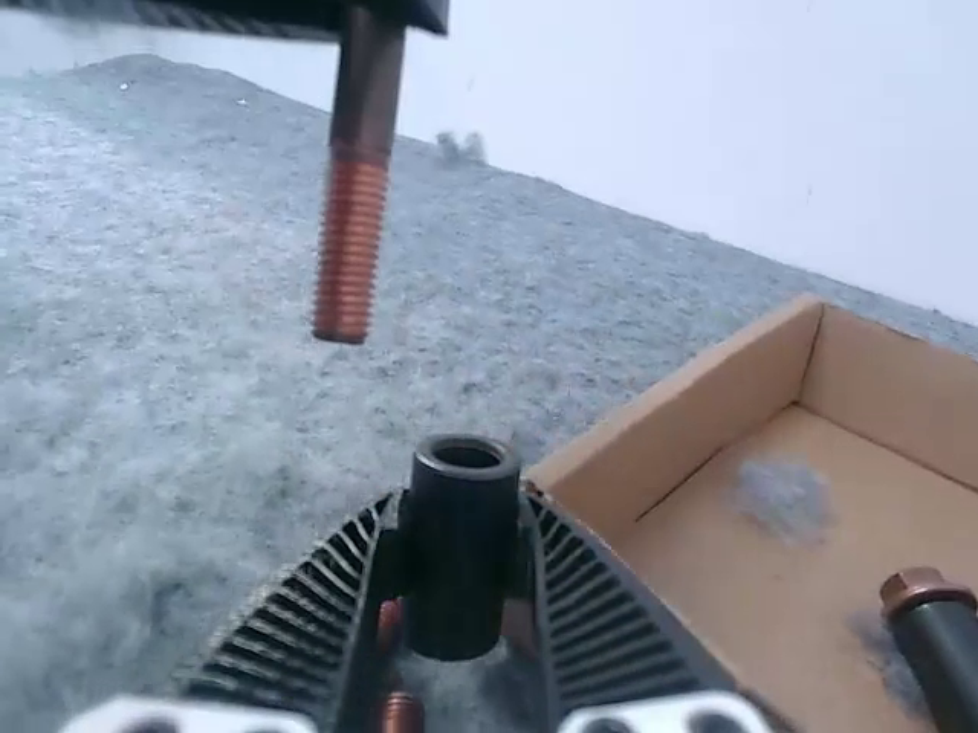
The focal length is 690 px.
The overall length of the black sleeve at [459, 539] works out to 0.04 m.
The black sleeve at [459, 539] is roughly 0.02 m across.
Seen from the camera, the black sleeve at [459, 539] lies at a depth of 0.11 m.
